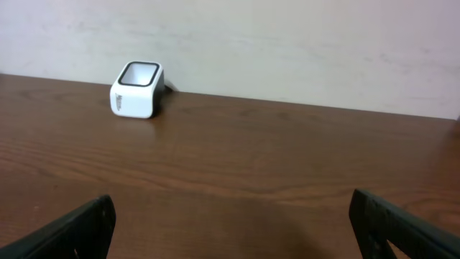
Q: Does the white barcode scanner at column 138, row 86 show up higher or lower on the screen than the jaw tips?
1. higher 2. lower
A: 1.
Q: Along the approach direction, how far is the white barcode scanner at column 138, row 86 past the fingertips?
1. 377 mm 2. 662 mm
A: 1.
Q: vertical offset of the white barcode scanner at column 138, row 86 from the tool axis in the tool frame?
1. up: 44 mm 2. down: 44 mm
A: 2.
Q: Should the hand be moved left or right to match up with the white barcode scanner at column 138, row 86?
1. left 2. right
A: 1.
